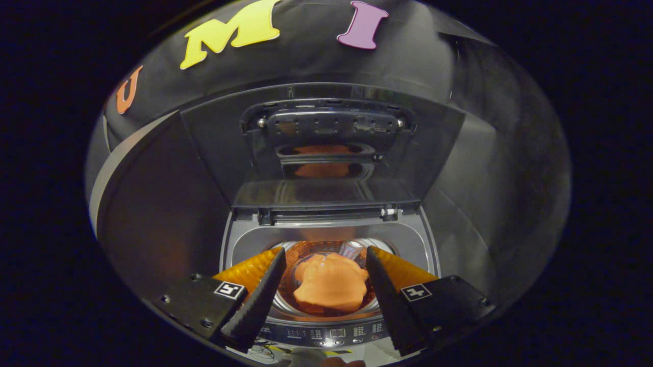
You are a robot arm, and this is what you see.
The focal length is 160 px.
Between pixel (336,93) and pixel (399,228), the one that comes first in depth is pixel (336,93).
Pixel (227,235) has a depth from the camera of 0.25 metres.
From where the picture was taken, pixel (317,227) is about 0.26 metres away.
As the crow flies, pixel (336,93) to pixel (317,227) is 0.22 metres.
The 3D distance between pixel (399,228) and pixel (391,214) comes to 0.04 metres.
